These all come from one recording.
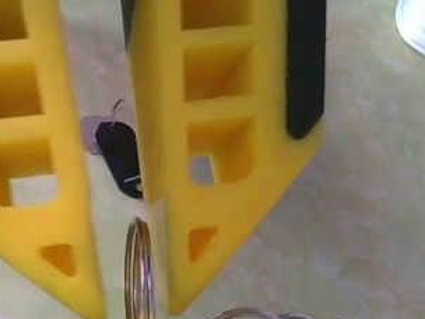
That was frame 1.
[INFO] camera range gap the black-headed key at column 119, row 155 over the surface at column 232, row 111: 7.8 inches
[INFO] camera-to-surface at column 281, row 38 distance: 3.3 inches
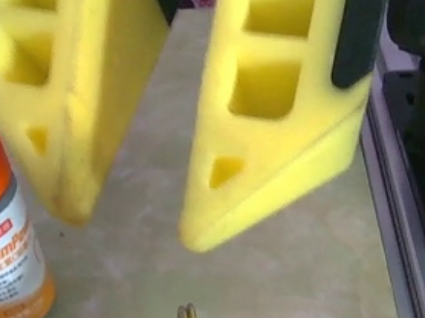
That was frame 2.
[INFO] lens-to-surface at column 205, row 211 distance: 3.8 inches
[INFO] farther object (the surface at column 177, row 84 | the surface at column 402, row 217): the surface at column 177, row 84
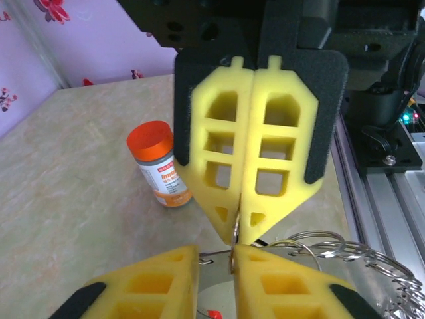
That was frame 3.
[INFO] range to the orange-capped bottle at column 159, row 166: 11.5 inches
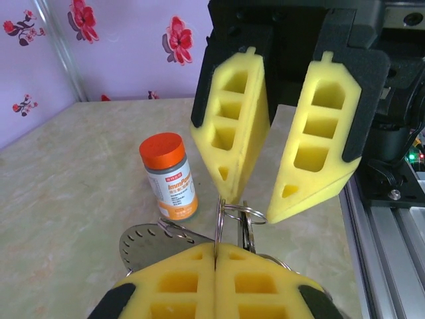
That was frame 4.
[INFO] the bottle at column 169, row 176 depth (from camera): 11.8 inches
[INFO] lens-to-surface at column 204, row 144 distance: 4.4 inches
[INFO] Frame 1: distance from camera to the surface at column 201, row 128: 3.4 inches
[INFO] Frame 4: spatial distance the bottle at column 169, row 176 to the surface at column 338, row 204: 8.5 inches
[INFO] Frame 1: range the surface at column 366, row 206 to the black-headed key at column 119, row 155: 5.2 inches
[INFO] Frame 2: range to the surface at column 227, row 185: 3.8 inches
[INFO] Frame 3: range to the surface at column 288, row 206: 3.5 inches
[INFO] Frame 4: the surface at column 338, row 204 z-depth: 13.1 inches
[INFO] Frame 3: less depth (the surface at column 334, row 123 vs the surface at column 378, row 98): the surface at column 334, row 123
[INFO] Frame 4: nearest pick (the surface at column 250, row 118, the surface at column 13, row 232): the surface at column 250, row 118
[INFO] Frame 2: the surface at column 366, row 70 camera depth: 3.6 inches
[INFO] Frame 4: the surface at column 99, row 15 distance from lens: 27.2 inches
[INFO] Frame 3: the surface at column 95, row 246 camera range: 13.0 inches
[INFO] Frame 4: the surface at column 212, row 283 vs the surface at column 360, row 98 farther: the surface at column 360, row 98
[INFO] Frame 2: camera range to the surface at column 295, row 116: 3.7 inches
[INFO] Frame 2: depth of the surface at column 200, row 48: 22.7 inches
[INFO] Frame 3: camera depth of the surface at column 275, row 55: 3.0 inches
